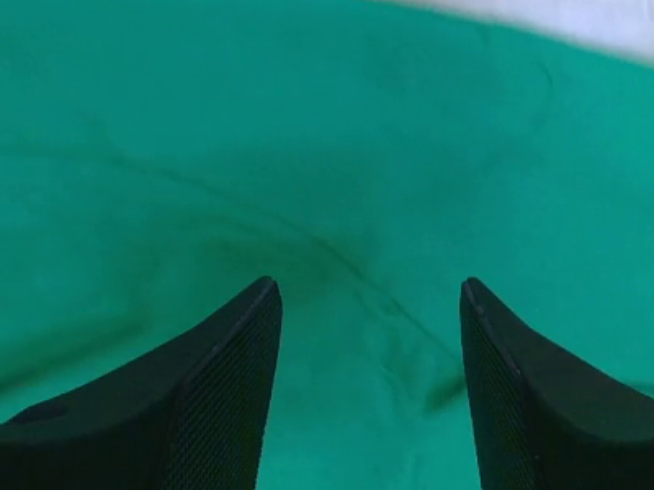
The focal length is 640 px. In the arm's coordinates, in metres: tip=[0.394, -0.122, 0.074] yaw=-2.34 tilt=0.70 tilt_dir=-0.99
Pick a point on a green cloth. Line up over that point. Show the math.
Green cloth: at (118, 131)
Where the gripper would land: (341, 238)
Offset right in the picture ≈ -0.064 m
Offset up in the picture ≈ 0.034 m
Picture right, in the arm's axes = (cos(yaw), sin(yaw)) = (cos(-2.34), sin(-2.34)) = (-0.696, -0.718)
Picture up, in the arm's axes = (-sin(yaw), cos(yaw)) = (0.718, -0.696)
Move = offset right × picture right + offset up × picture up = -0.064 × (-0.696, -0.718) + 0.034 × (0.718, -0.696) = (0.069, 0.022) m
Goal = tip + move = (0.394, -0.122) + (0.069, 0.022) = (0.463, -0.100) m
Length of the move = √(0.069² + 0.022²) = 0.072 m
Lined up to begin with (within 0.02 m)? 0.072 ≥ 0.02, so no
